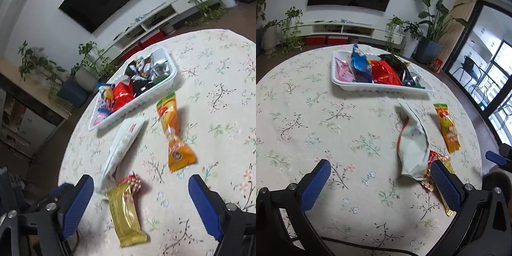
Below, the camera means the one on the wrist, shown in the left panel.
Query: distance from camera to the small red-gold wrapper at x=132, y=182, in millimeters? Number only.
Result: 196
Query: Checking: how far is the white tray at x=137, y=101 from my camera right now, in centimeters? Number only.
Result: 31.6
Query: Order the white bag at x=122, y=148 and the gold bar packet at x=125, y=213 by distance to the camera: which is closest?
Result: gold bar packet
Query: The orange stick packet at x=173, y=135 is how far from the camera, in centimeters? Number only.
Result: 18.6
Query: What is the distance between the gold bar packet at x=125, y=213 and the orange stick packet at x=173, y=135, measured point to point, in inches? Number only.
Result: 4.7
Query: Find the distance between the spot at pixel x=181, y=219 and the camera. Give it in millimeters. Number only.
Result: 139
